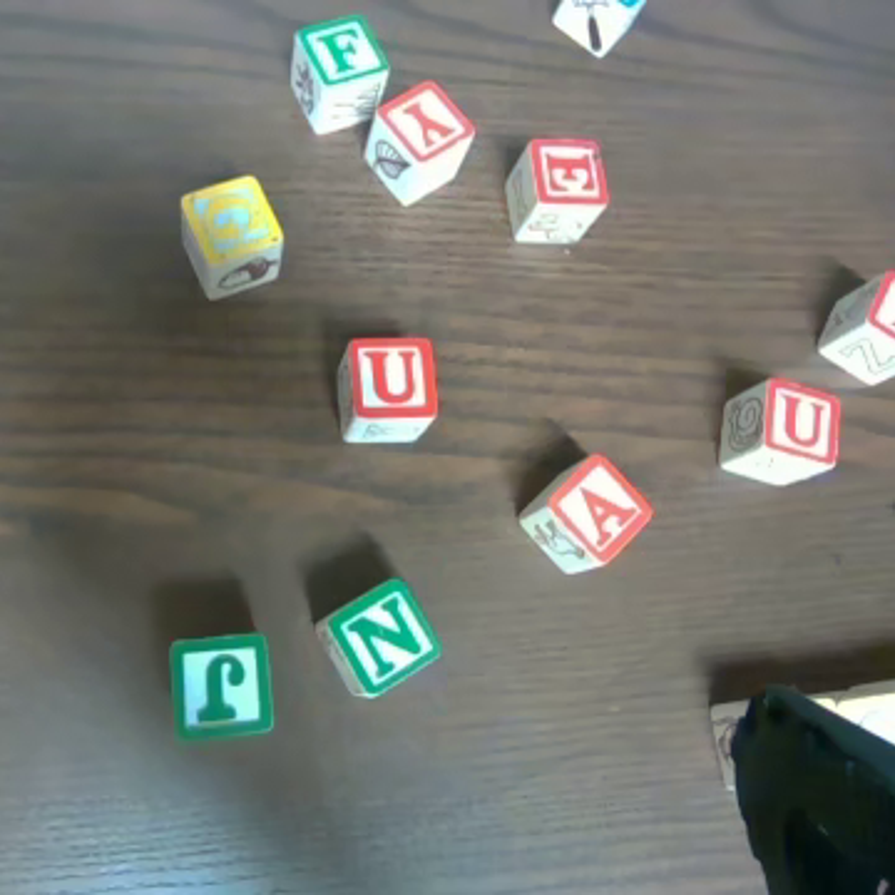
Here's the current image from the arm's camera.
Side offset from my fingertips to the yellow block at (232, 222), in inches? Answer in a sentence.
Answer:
Measured left/right from the fingertips, the yellow block at (232, 222) sits 1.5 inches to the left.
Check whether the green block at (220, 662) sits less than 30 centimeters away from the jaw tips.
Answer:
yep
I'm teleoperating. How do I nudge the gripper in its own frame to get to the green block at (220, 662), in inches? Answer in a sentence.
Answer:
The gripper should go 1.4 inches to the left, 3.9 inches down and 5.0 inches forward.
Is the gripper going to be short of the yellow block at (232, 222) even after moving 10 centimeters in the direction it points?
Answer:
yep
